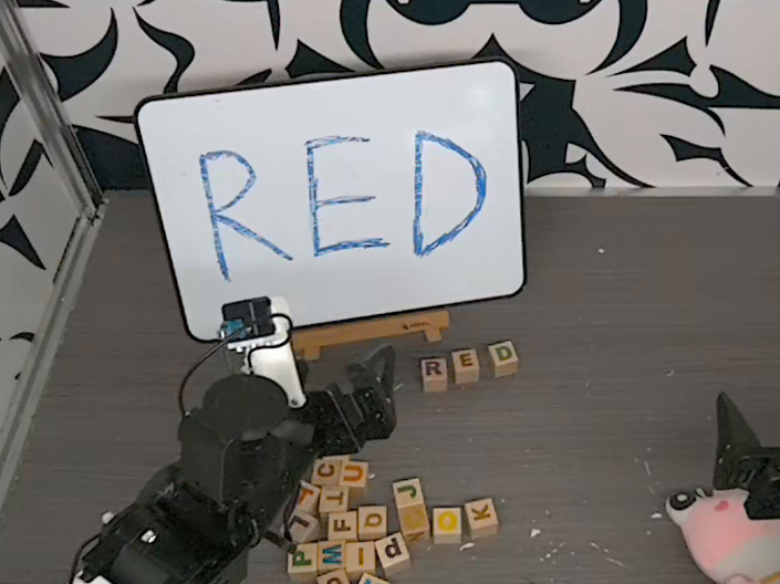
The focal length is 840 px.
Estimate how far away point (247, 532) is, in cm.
59.2
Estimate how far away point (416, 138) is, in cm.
94.7
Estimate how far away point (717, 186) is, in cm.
126.5
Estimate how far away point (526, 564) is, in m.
0.895
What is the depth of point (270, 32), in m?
1.069
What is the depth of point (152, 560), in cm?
53.5
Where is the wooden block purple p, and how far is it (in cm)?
(393, 554), 86.6 cm
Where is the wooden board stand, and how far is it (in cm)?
(433, 326), 103.7 cm
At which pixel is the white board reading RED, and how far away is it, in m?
(313, 204), 0.953 m
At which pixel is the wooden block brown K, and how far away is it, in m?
(482, 518), 0.891 m
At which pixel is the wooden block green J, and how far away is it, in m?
(407, 493), 0.906 m
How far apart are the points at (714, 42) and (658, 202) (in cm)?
26.0
